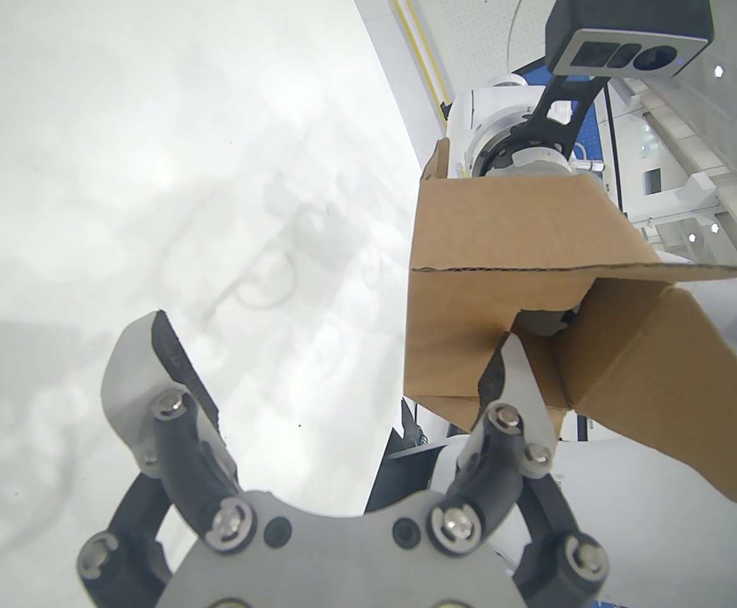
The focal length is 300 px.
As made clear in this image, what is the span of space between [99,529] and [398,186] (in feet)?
1.883

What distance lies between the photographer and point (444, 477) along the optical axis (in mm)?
536

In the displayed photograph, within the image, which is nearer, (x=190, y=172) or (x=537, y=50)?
(x=190, y=172)

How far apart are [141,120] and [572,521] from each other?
0.322 m

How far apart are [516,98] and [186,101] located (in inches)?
11.02

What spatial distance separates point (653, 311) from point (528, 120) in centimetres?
18.5

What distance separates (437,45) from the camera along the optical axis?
2.426 metres

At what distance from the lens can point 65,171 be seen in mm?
167

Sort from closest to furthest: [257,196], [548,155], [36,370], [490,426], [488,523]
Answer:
1. [488,523]
2. [490,426]
3. [36,370]
4. [548,155]
5. [257,196]

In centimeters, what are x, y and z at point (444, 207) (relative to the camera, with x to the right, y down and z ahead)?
(2.9, -3.7, 12.0)

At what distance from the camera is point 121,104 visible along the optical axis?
0.652 feet

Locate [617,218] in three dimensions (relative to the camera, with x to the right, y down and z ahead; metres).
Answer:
(0.087, -0.030, 0.109)

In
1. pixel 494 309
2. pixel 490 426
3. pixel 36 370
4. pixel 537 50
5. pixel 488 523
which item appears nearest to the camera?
pixel 488 523

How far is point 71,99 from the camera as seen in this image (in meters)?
0.173

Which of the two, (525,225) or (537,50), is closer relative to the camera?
(525,225)

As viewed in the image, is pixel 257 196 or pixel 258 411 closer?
pixel 258 411

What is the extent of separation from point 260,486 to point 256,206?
0.261 meters

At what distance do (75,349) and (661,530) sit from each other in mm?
548

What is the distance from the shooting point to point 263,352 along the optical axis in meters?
0.275

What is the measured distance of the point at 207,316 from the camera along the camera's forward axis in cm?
23.4

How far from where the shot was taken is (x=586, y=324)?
132 mm

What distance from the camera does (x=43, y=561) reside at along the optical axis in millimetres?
125

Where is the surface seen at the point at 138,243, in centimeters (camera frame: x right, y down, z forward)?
(-16.1, -4.3, 19.9)
